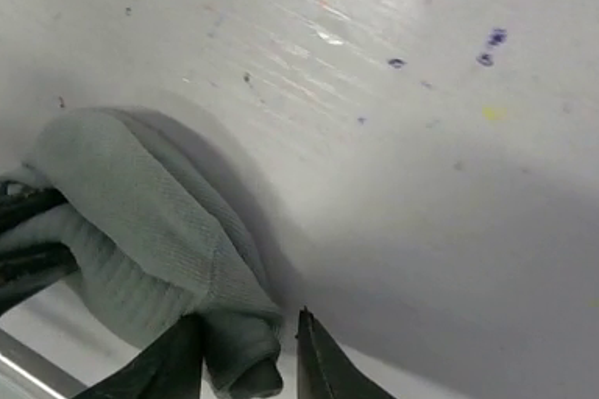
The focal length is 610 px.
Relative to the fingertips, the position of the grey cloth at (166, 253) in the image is higher.
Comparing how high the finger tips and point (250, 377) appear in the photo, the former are higher.
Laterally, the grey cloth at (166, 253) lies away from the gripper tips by 1.7 centimetres to the left.
